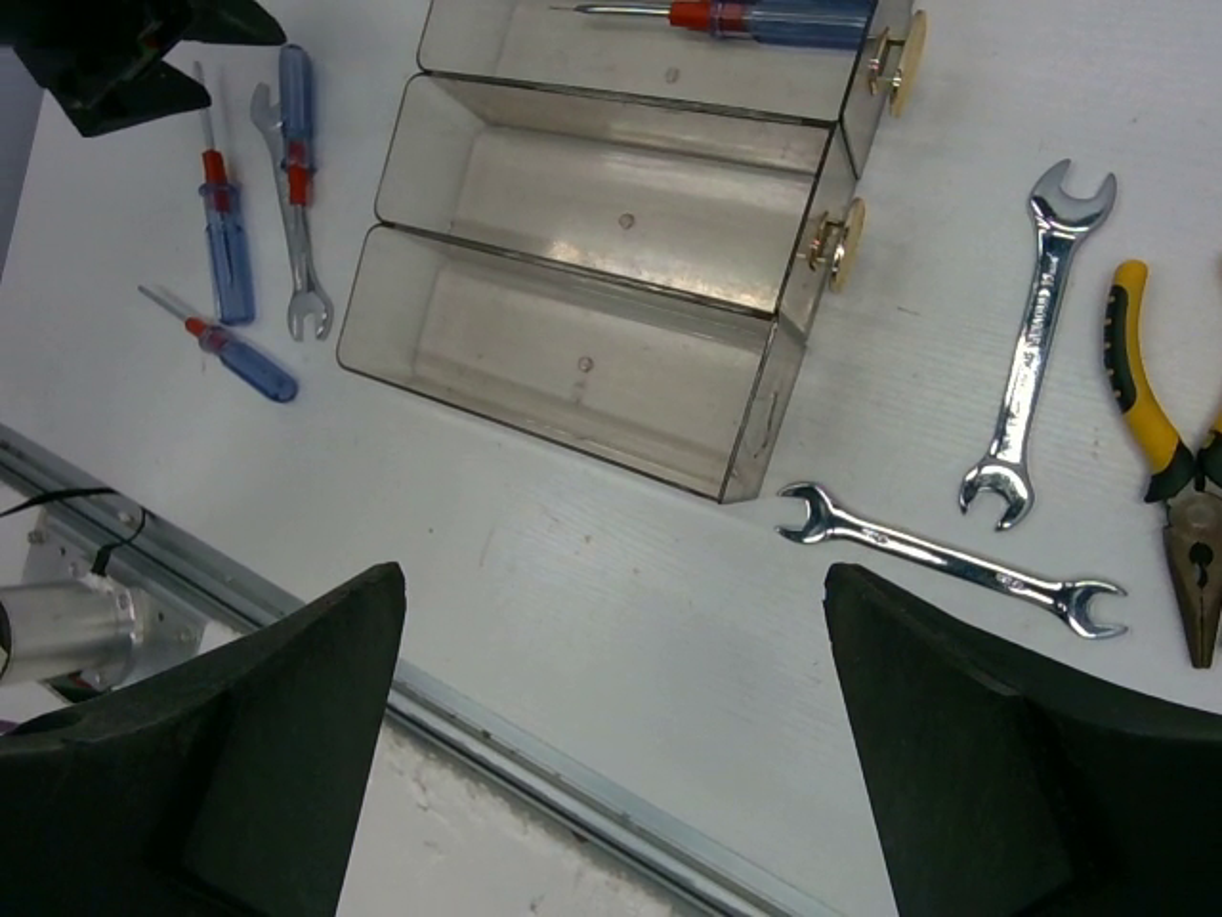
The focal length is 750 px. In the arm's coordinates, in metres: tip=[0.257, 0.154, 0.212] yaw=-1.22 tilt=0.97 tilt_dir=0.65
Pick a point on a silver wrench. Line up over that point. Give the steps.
Silver wrench: at (312, 304)
Where the gripper would land: (807, 540)
Offset right in the image ≈ -0.307 m
Offset up in the image ≈ 0.151 m
Image right, in the arm's axes = (cos(yaw), sin(yaw)) = (cos(-1.22), sin(-1.22)) = (0.344, -0.939)
Image up, in the arm's axes = (-sin(yaw), cos(yaw)) = (0.939, 0.344)
Move = offset right × image right + offset up × image up = -0.307 × (0.344, -0.939) + 0.151 × (0.939, 0.344) = (0.036, 0.340) m
Target = tip + move = (0.257, 0.154) + (0.036, 0.340) = (0.293, 0.494) m
Distance to move = √(0.036² + 0.340²) = 0.342 m
Lined up before moving (within 0.02 m)? 0.342 ≥ 0.02, so no
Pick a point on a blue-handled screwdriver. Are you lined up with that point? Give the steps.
Blue-handled screwdriver: at (243, 362)
Where the gripper would land: (807, 540)
Offset right in the image ≈ -0.355 m
Offset up in the image ≈ 0.116 m
Image right, in the arm's axes = (cos(yaw), sin(yaw)) = (cos(-1.22), sin(-1.22)) = (0.344, -0.939)
Image up, in the arm's axes = (-sin(yaw), cos(yaw)) = (0.939, 0.344)
Move = offset right × image right + offset up × image up = -0.355 × (0.344, -0.939) + 0.116 × (0.939, 0.344) = (-0.013, 0.373) m
Target = tip + move = (0.257, 0.154) + (-0.013, 0.373) = (0.244, 0.527) m
Distance to move = √((-0.013)² + 0.373²) = 0.373 m
Lined up (within 0.02 m)? 0.373 ≥ 0.02, so no
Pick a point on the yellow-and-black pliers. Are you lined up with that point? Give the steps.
Yellow-and-black pliers: at (1194, 514)
Where the gripper would land: (807, 540)
Offset right in the image ≈ 0.148 m
Offset up in the image ≈ 0.010 m
Image right, in the arm's axes = (cos(yaw), sin(yaw)) = (cos(-1.22), sin(-1.22)) = (0.344, -0.939)
Image up, in the arm's axes = (-sin(yaw), cos(yaw)) = (0.939, 0.344)
Move = offset right × image right + offset up × image up = 0.148 × (0.344, -0.939) + 0.010 × (0.939, 0.344) = (0.060, -0.136) m
Target = tip + move = (0.257, 0.154) + (0.060, -0.136) = (0.317, 0.018) m
Distance to move = √(0.060² + (-0.136)²) = 0.149 m
Lined up (within 0.02 m)? 0.149 ≥ 0.02, so no
